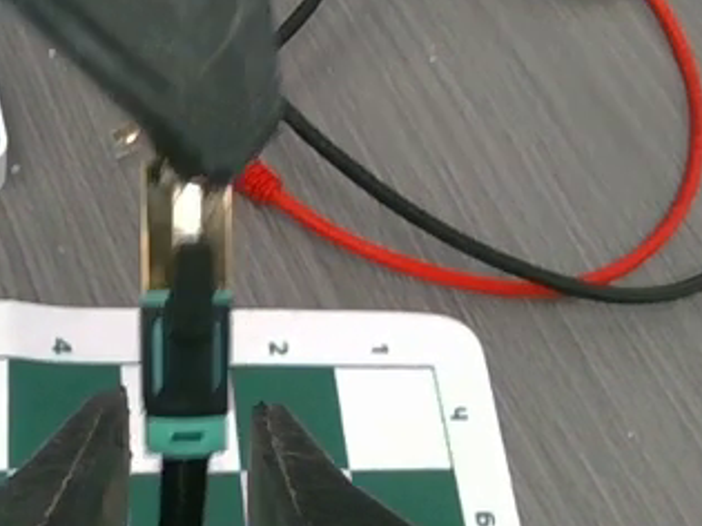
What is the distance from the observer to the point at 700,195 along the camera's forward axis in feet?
1.44

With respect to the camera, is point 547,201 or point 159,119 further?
point 547,201

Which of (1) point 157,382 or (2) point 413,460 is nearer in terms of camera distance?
(1) point 157,382

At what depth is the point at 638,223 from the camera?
1.375 ft

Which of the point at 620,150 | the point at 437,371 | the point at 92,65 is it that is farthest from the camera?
the point at 620,150

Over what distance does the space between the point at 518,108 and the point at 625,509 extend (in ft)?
0.57

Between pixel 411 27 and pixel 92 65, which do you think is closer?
pixel 92 65

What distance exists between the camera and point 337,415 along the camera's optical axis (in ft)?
1.08

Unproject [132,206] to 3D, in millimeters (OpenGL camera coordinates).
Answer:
(-80, 21, -343)

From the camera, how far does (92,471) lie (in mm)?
109

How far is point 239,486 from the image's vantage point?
30.4cm

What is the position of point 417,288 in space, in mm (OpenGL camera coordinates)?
(23, -10, -367)

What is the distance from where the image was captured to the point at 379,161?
0.39 m

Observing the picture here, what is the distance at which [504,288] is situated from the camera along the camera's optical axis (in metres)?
0.37

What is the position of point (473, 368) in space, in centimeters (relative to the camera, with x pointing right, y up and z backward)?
(4.2, -3.8, -35.6)

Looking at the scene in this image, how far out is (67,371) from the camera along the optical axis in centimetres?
30.3

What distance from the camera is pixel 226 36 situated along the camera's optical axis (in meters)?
0.12

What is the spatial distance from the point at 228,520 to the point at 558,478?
120mm

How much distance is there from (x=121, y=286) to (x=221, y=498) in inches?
3.19

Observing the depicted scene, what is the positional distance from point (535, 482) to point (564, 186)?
0.13 metres

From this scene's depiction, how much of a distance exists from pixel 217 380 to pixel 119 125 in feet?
0.83

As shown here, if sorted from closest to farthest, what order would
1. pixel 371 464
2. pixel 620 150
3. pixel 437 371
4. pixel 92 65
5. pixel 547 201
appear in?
pixel 92 65, pixel 371 464, pixel 437 371, pixel 547 201, pixel 620 150
